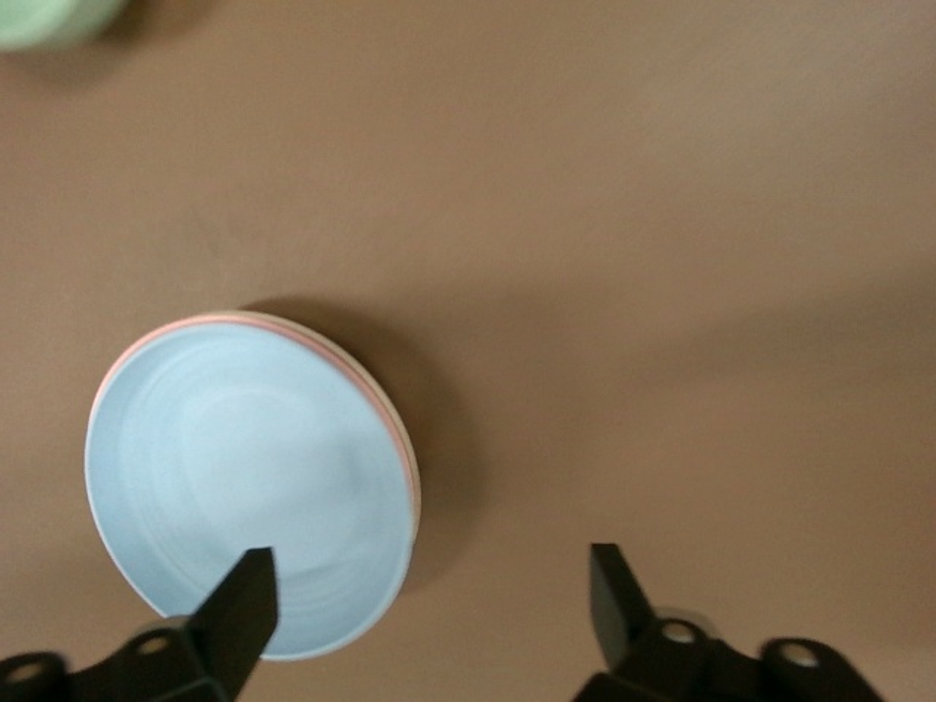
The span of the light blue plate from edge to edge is 7.4 inches.
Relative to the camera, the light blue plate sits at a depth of 12.5 inches.
